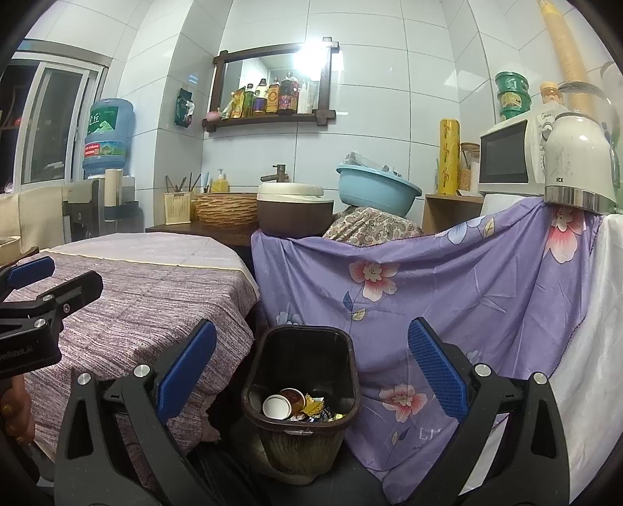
| the spot at pixel [203, 140] vs the purple floral sheet @ [467, 303] closest | the purple floral sheet @ [467, 303] |
| paper cup (x, y) | [282, 404] |
| the spot at pixel [472, 171] z-depth | 77.0 cm |
| the spot at pixel [376, 146] z-depth | 110.6 cm |
| range the blue basin @ [373, 190] to the spot at pixel [407, 407] | 70.6 cm |
